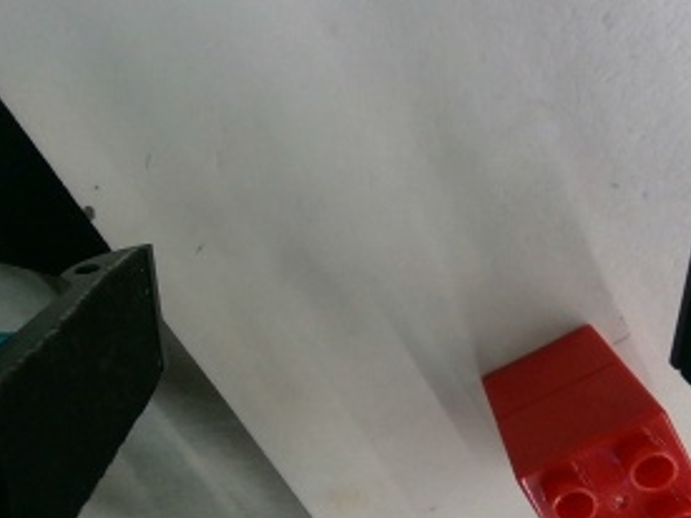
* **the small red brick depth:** 0.103 m.
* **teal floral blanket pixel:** Not in the image.
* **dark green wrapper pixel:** No dark green wrapper visible.
